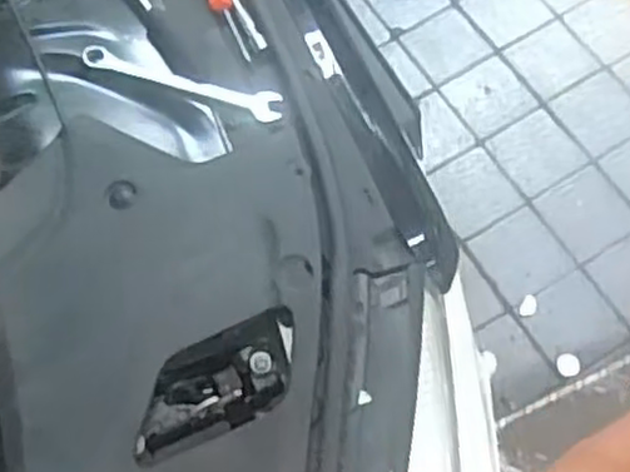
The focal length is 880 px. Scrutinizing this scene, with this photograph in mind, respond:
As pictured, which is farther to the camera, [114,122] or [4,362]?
[114,122]

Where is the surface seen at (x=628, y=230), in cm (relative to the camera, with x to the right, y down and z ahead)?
(59.1, -1.3, 172.4)

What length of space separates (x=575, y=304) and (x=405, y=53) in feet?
2.05

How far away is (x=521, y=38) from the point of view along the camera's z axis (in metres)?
1.89

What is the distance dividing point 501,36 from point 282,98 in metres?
1.18

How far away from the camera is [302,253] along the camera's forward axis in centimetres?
77.9

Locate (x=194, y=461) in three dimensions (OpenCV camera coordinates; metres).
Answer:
(-0.094, 0.173, 0.701)

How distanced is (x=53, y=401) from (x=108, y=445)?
5.7cm

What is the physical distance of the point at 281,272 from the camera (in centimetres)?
77.3

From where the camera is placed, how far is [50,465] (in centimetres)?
69.5

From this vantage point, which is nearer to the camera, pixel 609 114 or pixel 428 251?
pixel 428 251

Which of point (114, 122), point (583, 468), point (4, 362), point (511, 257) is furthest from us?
point (511, 257)

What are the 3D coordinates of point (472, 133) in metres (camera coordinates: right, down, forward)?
(0.319, -0.210, 1.803)

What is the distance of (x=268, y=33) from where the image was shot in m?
0.87

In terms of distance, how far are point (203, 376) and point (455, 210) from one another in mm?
1071

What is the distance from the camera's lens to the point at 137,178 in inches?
30.94

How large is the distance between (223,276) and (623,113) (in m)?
1.28

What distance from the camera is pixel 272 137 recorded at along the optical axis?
0.82 m

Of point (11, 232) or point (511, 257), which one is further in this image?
point (511, 257)

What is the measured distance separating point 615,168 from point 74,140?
126.4cm

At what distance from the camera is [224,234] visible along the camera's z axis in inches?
30.84

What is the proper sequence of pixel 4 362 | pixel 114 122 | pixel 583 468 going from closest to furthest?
pixel 583 468 → pixel 4 362 → pixel 114 122

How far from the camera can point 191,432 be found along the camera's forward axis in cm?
74.5
